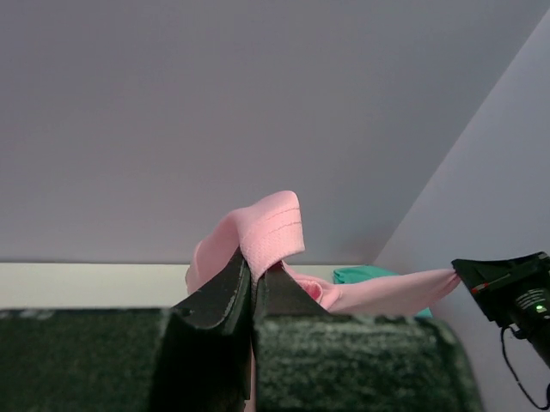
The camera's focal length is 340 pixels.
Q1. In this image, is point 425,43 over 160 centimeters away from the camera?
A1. Nope.

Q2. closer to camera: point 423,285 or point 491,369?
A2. Point 423,285.

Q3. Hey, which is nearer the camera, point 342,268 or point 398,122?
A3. Point 398,122.

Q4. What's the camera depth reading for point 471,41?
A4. 71.9 centimeters.

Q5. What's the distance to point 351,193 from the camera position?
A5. 90.3 centimeters.

